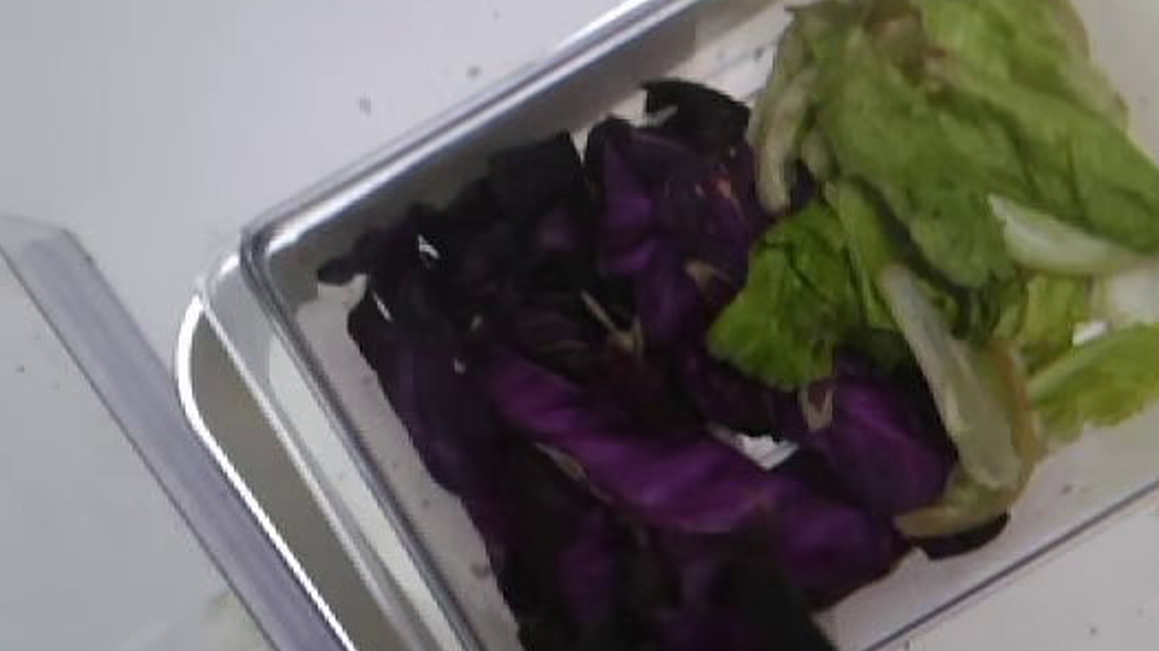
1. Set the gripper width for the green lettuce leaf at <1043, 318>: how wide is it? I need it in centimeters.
1.8 cm
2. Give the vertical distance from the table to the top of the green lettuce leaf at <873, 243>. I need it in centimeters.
2.4 cm
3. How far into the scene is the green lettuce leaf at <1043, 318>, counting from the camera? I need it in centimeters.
24.4 cm
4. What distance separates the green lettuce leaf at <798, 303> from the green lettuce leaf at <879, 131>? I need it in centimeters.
4.0 cm
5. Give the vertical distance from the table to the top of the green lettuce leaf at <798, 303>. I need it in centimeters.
3.6 cm
